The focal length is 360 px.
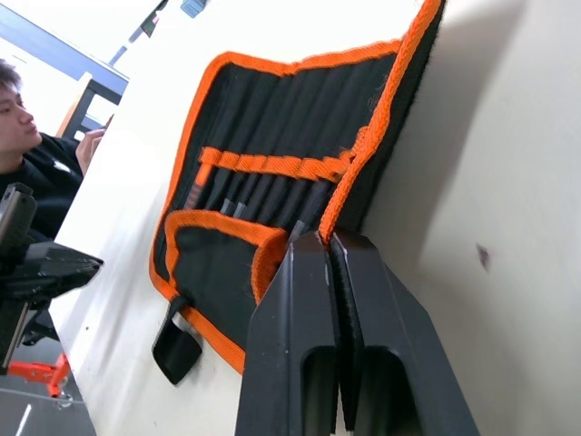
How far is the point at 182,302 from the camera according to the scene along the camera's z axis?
7.39 inches

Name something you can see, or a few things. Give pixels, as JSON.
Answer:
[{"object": "person", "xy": [28, 145]}]

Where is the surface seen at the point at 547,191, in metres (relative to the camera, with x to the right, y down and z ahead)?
(0.066, -0.006, 0.089)

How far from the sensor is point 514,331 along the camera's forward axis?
8.5 centimetres

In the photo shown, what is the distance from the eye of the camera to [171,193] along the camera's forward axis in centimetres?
24.4

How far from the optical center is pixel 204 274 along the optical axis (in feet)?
0.603

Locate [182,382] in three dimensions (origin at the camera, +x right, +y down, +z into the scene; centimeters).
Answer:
(-5.5, 8.5, 18.1)

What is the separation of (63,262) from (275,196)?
5.53 inches

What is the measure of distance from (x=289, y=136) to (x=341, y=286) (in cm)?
10.4

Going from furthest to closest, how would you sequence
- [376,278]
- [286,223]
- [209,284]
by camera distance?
[209,284]
[286,223]
[376,278]

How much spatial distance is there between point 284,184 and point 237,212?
0.117 ft

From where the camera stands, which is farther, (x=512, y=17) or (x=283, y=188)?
(x=283, y=188)

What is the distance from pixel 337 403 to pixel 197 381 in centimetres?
13.1

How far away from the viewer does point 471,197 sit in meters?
0.103

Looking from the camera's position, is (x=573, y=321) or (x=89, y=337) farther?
(x=89, y=337)

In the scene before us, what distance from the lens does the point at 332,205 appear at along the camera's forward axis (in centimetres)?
10.6

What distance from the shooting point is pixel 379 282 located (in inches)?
2.73

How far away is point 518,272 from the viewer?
8.8 centimetres
